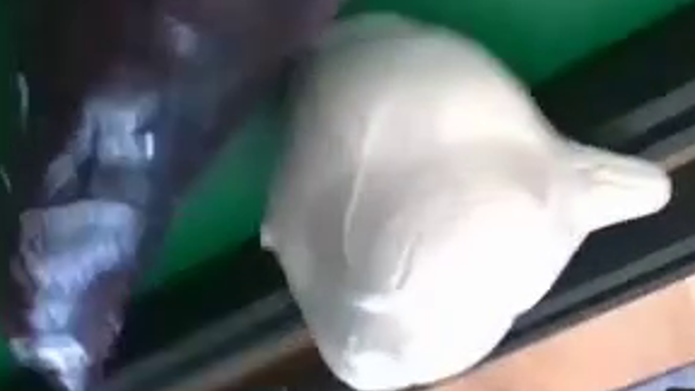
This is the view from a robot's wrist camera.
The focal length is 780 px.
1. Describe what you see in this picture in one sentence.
A blurry close-up shows a whitish, garlic-like bulb beside a shiny dark purple shape, with green, black and tan areas behind them.
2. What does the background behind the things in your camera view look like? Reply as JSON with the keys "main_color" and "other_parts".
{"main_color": "green", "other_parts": ["dark bands", "tan area at the lower right"]}
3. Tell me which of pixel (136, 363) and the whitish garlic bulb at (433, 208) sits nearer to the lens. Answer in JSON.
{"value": "whitish garlic bulb at (433, 208)"}
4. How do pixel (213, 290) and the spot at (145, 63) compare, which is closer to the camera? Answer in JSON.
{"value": "spot at (145, 63)"}
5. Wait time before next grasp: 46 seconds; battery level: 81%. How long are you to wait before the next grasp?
46 seconds
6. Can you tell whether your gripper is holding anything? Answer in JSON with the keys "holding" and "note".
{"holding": "unclear", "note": "No gripper fingers can be clearly made out, so a grasp can't be confirmed."}
